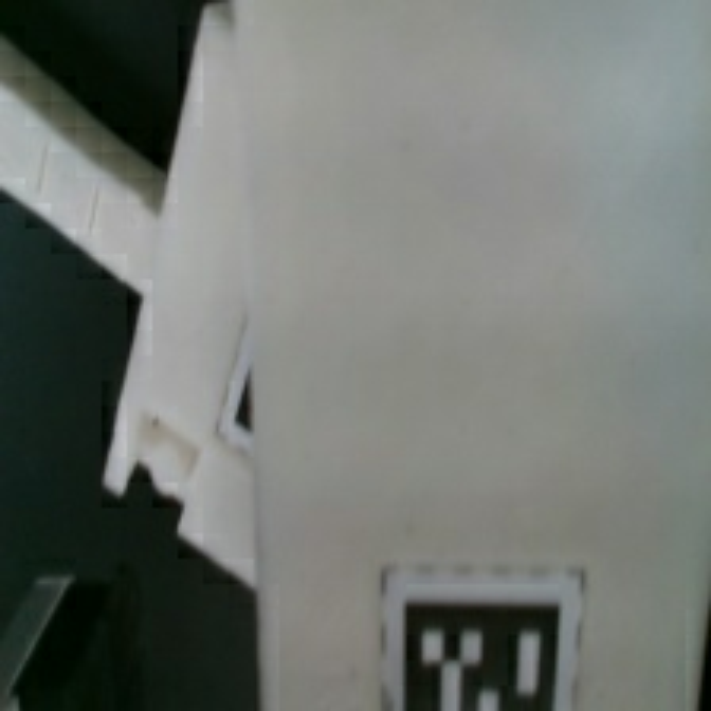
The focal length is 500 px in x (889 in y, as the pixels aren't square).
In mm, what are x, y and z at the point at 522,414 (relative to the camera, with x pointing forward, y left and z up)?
(66, -21, -5)

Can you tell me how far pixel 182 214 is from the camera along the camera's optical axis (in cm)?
9.3

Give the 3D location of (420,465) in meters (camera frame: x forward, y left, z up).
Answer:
(0.067, -0.008, -0.009)

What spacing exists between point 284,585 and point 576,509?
0.131ft

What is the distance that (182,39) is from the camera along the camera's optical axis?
20.8cm

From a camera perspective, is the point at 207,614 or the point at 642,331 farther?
the point at 207,614

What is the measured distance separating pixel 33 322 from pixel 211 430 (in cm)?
17.5

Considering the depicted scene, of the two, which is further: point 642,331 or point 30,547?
point 30,547

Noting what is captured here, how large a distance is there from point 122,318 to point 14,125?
0.063 metres

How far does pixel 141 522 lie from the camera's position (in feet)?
0.833

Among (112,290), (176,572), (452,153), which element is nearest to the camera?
(452,153)

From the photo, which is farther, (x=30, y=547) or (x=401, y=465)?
(x=30, y=547)

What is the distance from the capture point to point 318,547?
0.068 metres

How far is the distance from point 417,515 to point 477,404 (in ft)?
0.038

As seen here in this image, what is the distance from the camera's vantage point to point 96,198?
192 mm

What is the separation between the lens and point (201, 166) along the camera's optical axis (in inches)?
3.60

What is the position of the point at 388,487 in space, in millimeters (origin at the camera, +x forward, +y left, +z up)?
(67, -4, -10)

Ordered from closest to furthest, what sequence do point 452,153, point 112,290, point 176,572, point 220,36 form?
1. point 452,153
2. point 220,36
3. point 112,290
4. point 176,572

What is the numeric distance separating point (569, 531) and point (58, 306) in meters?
0.232

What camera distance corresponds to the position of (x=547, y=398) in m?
0.065

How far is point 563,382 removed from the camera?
65 mm

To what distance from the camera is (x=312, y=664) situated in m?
0.071
